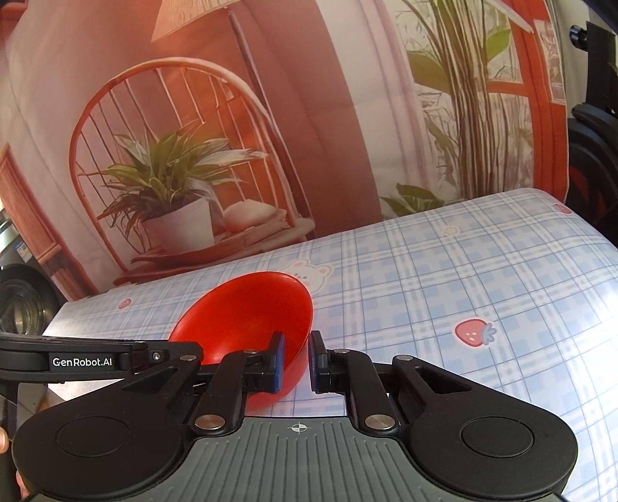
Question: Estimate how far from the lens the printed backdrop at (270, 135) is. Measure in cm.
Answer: 38.0 centimeters

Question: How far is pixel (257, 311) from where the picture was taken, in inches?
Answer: 8.6 inches

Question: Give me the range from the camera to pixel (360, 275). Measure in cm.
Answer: 27.0 centimeters

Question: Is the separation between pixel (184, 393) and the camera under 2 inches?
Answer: No

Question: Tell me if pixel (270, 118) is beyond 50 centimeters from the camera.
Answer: No

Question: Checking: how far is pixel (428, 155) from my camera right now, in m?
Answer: 0.377 meters

